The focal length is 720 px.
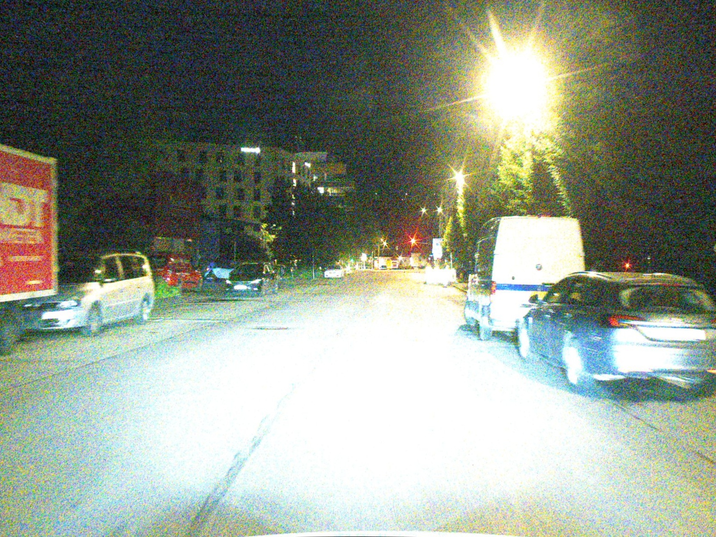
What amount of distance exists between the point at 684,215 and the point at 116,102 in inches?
567

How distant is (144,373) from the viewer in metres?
10.1

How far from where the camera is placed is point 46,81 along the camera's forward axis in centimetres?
1556

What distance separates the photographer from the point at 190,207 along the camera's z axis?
5322 centimetres

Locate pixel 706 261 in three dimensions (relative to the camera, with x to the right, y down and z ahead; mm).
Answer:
(8380, -164, 17428)

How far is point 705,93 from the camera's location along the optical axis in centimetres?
1621

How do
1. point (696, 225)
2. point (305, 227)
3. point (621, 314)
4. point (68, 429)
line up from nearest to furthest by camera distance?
point (68, 429), point (621, 314), point (696, 225), point (305, 227)

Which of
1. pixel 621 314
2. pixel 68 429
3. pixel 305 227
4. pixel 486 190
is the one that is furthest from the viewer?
pixel 305 227

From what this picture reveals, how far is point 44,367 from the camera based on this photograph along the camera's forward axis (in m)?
10.6

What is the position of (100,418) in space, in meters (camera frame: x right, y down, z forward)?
(-2.56, 1.42, 7.19)

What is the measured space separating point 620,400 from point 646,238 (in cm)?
1192

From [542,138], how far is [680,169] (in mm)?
10712

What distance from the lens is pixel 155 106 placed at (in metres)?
20.7

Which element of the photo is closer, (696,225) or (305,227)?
(696,225)

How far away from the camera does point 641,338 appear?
27.3ft

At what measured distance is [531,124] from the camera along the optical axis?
28454 millimetres

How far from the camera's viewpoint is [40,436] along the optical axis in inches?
252

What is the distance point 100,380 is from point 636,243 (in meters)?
14.8

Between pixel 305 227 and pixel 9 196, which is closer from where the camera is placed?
pixel 9 196

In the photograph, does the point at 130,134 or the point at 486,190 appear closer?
the point at 130,134

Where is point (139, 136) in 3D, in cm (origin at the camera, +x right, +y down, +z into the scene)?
(-621, -359, 2047)

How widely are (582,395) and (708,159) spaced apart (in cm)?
1023

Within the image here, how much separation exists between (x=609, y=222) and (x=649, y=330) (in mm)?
14805
